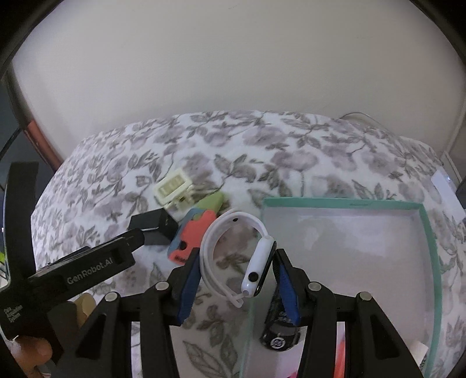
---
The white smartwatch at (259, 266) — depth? 10.8 cm
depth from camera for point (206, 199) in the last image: 22.4 cm
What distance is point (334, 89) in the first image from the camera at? 27.9 cm
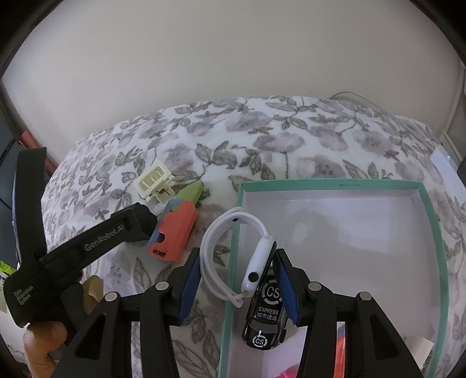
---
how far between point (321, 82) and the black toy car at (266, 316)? 41.0 cm
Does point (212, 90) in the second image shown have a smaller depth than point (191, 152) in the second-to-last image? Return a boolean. false
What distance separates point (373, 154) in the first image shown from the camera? 24.0 cm
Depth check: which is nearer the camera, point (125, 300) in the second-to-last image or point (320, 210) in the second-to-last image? point (125, 300) in the second-to-last image
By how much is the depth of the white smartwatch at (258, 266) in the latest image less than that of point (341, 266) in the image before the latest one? 4.8 cm
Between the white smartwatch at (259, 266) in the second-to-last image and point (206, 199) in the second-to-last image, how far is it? 13.6 cm
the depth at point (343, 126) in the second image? 23.5 cm
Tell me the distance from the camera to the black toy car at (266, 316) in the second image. 10.9 cm
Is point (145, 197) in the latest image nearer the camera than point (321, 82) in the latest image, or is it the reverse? point (145, 197) in the latest image
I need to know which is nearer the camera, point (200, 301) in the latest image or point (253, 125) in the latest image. point (200, 301) in the latest image
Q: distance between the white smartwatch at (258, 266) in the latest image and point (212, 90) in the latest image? 39.5 cm
